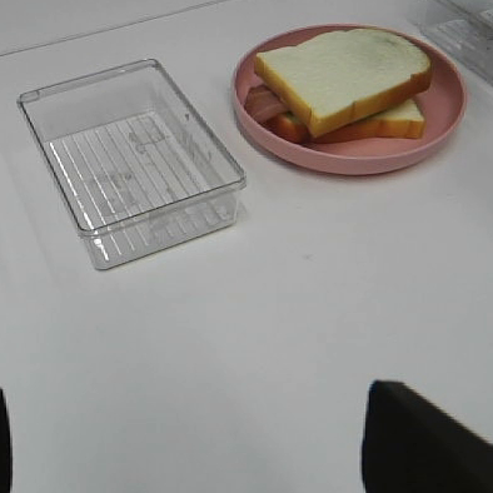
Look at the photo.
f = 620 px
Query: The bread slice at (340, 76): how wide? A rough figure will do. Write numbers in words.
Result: One hundred thirty-three millimetres.
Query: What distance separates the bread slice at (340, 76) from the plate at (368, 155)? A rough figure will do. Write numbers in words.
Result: Seventy-two millimetres.
